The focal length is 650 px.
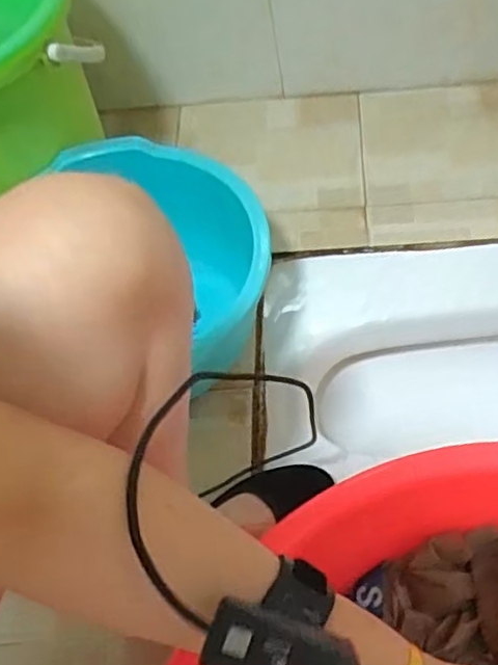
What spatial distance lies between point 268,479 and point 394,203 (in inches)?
18.14

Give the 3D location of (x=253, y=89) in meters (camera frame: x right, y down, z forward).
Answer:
(0.021, -0.405, 1.170)

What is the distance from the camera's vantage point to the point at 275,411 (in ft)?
2.853

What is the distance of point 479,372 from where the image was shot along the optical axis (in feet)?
3.097

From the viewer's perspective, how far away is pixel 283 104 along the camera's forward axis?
1.128m

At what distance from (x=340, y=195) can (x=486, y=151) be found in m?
0.239

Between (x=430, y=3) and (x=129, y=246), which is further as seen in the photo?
(x=430, y=3)

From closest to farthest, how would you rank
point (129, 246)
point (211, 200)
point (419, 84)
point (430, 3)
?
point (129, 246), point (211, 200), point (430, 3), point (419, 84)

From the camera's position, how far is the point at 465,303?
2.845 feet

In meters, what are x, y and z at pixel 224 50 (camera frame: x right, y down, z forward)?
(-0.025, -0.437, 1.100)

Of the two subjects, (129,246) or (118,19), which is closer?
(129,246)

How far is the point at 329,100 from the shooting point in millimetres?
1117

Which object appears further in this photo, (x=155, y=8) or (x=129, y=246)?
(x=155, y=8)

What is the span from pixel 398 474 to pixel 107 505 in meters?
0.307

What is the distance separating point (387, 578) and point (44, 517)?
0.423 metres

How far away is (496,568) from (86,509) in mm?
443

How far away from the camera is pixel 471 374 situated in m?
0.946

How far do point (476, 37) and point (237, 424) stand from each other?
0.716m

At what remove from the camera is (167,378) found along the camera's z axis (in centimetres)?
42.3

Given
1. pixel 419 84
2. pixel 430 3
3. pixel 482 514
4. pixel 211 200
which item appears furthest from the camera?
pixel 419 84

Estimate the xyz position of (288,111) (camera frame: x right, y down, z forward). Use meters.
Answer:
(0.078, -0.359, 1.126)

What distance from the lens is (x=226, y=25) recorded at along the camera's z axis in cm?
105.0

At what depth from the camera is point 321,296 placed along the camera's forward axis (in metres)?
0.928
